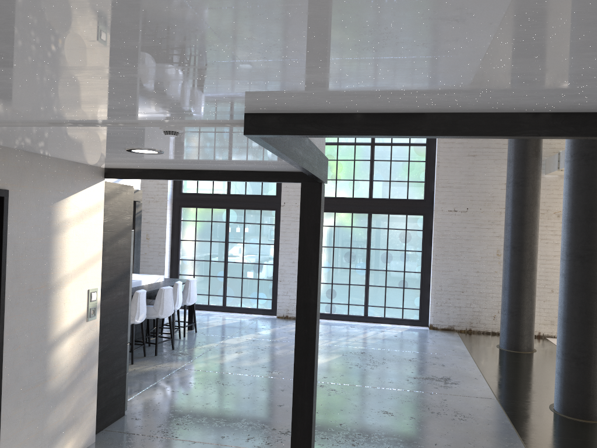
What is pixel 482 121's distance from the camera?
1.82 meters

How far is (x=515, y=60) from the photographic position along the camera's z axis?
1.27 m

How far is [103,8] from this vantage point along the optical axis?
1.05m

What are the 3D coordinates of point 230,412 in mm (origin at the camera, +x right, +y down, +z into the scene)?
(-674, 1786, 5129)

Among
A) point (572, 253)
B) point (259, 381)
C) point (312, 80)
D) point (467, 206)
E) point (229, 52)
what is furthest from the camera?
point (467, 206)

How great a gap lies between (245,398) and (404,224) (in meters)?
5.83

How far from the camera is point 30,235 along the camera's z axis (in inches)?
136

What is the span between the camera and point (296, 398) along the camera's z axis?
3.86m

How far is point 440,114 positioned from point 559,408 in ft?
15.9

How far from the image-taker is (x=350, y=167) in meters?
10.6

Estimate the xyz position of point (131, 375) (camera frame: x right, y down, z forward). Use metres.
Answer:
(-2.00, 1.73, 6.20)

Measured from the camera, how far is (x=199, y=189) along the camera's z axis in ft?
36.7

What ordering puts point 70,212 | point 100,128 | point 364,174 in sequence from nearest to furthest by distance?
point 100,128 → point 70,212 → point 364,174

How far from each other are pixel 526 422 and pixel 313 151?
12.4 feet

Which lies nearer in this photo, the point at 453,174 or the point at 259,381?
the point at 259,381

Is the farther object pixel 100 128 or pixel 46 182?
pixel 46 182

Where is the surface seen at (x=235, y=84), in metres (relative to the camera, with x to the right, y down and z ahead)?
(-0.19, -0.45, 1.58)

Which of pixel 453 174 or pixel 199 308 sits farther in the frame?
pixel 199 308

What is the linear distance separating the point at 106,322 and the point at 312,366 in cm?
194

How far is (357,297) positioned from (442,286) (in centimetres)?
172

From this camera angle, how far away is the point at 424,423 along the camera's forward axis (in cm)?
502

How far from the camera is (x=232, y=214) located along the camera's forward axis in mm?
11038

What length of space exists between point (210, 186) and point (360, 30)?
10.2 metres
